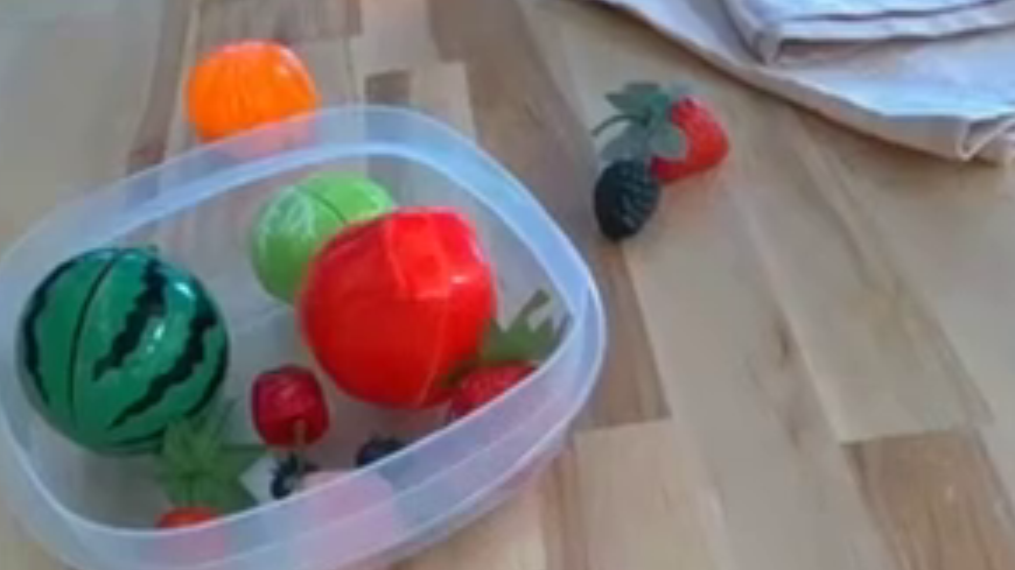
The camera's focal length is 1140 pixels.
Distance of the dark berry at (628, 187) from the lens? Answer in centimetres. A rough figure will do. 38 centimeters
Hey, how wide's the striped dark-green melon? Answer in centimetres. A rough figure will do. 6 centimeters
Camera distance of the small red strawberry at (677, 134)? Answer in centimetres. A rough figure will do. 39 centimeters
Which would the camera see as farther away: the striped dark-green melon or the pale cloth? the pale cloth
